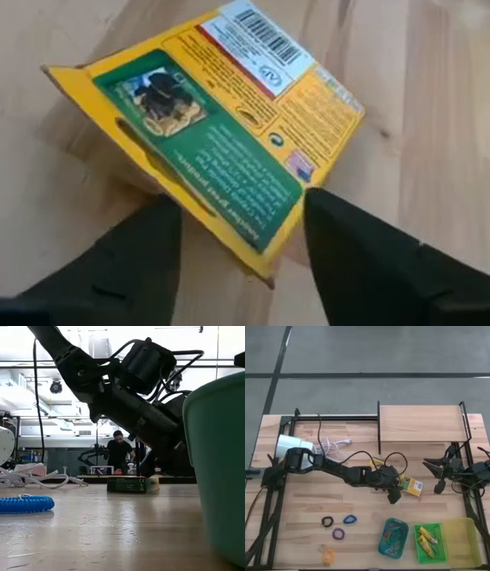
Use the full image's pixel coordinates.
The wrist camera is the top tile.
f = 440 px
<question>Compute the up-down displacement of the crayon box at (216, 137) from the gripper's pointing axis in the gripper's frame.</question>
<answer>6 mm up.</answer>
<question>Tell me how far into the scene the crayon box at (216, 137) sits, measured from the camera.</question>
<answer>135 mm.</answer>
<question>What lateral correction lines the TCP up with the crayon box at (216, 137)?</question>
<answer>7 mm left.</answer>
